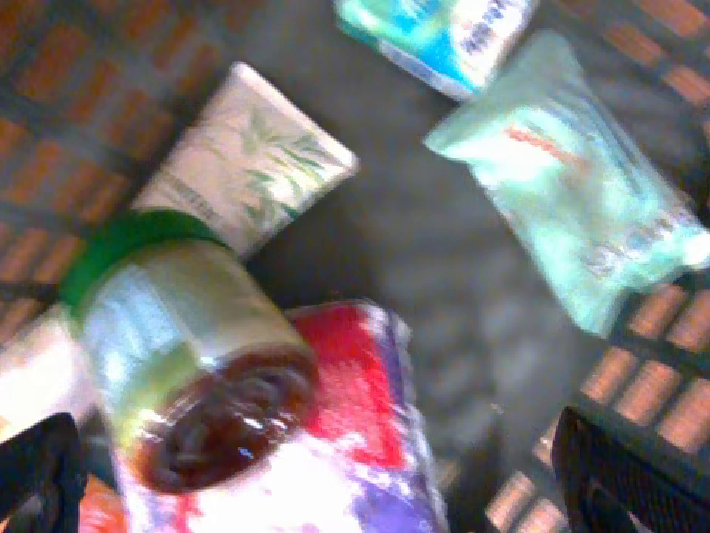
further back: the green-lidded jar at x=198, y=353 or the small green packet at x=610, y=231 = small green packet
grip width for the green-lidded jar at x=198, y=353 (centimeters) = 6
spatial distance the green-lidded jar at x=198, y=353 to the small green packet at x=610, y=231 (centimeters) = 17
